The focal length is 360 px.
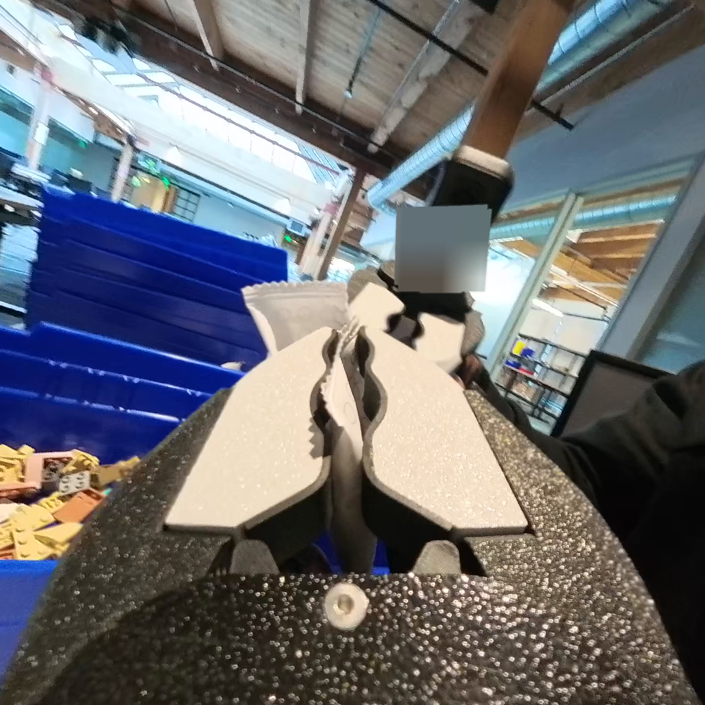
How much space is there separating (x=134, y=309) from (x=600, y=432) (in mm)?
575

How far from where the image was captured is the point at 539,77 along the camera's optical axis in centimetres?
156.9

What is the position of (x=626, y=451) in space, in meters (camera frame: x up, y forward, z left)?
(-0.104, 0.372, -0.283)

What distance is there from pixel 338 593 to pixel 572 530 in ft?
0.137

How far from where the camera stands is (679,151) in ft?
7.064

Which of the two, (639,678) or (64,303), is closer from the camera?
(639,678)

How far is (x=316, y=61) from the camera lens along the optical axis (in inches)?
179.45

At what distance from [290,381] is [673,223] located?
275.1cm

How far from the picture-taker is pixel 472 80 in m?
3.737

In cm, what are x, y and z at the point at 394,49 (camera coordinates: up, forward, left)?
(317.2, 386.3, -43.4)

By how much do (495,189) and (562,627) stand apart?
0.226 metres

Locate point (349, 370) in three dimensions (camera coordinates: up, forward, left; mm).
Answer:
(-7, 131, 1)

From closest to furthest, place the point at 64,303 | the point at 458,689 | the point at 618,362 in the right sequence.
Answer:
1. the point at 458,689
2. the point at 64,303
3. the point at 618,362

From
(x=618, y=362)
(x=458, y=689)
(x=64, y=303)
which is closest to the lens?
(x=458, y=689)

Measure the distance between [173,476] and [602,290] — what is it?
5046 mm

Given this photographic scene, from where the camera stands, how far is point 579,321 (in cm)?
402.2

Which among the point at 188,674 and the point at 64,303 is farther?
the point at 64,303

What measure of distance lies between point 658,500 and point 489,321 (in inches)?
130.19

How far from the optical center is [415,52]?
376.8cm

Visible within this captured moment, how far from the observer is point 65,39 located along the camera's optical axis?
5.062m

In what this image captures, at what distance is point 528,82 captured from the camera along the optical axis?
5.129 ft

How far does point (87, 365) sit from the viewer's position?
26.6 centimetres
